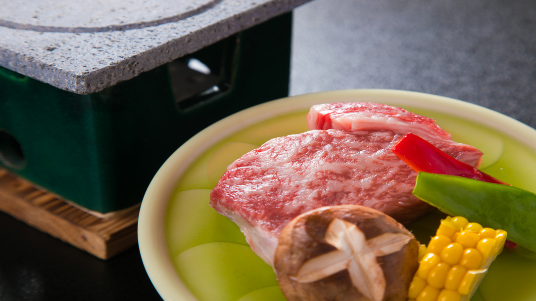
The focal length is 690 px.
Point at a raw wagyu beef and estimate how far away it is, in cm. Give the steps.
Position in the image: (328, 171)
Endpoints: (212, 205), (473, 148)
Size in the image = √((473 − 212)² + (205 − 148)²) = 267 px
Real size ≈ 9.5 cm
Depth = focal length × real size ÷ size in the image = 690 × 9.5 ÷ 267 = 24.6 cm
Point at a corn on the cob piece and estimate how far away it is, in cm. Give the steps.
Position in the image: (455, 260)
Endpoints: (409, 300), (490, 228)
Size in the image = √((490 − 409)² + (300 − 228)²) = 108 px
Real size ≈ 3.3 cm
Depth = focal length × real size ÷ size in the image = 690 × 3.3 ÷ 108 = 21.1 cm
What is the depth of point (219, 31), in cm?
30.7
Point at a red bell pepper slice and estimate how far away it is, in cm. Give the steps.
Position in the image: (438, 162)
Endpoints: (400, 140), (516, 244)
Size in the image = √((516 − 400)² + (244 − 140)²) = 156 px
Real size ≈ 5.5 cm
Depth = focal length × real size ÷ size in the image = 690 × 5.5 ÷ 156 = 24.3 cm
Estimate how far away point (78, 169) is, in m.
0.300
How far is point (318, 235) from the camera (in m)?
0.206
